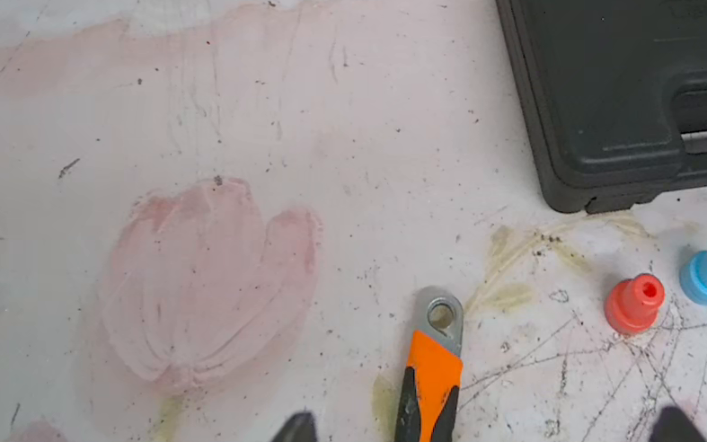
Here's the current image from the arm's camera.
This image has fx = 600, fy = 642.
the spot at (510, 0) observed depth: 35.9 cm
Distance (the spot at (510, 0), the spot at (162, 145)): 22.6 cm
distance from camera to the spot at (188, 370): 34.0 cm
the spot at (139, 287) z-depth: 35.7 cm
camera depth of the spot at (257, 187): 37.3 cm
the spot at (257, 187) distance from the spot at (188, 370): 9.5 cm
